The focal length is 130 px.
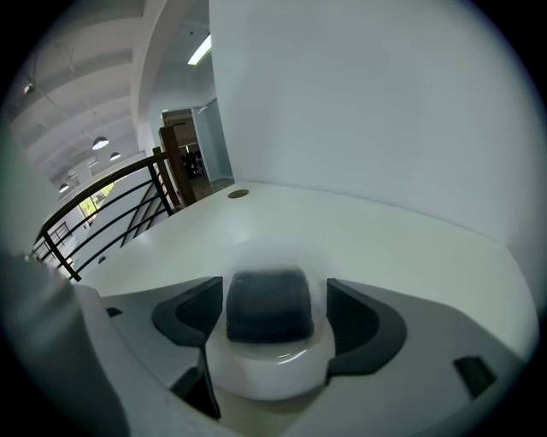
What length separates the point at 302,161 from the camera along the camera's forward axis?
1.242 ft

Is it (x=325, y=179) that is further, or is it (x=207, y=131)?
(x=207, y=131)

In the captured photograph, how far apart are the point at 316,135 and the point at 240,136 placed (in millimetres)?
307

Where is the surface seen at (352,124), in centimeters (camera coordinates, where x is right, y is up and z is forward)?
(20.0, 23.2, 24.8)

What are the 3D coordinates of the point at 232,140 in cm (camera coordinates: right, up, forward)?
(-17.0, 33.2, 49.3)

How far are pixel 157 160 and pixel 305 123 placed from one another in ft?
4.807

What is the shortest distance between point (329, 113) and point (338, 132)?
5.5 centimetres

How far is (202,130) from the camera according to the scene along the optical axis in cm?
360.2

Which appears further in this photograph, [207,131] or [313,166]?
[207,131]

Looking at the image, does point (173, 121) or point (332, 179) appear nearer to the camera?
point (332, 179)

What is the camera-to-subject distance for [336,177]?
341 mm

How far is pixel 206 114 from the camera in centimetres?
344.3

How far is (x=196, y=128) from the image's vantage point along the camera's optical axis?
135.09 inches

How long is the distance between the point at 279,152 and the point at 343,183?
8.93 inches

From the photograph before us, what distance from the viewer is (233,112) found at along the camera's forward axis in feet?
1.375

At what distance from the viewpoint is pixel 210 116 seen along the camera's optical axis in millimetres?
3417

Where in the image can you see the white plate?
(269, 373)

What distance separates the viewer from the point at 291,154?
1.268 feet
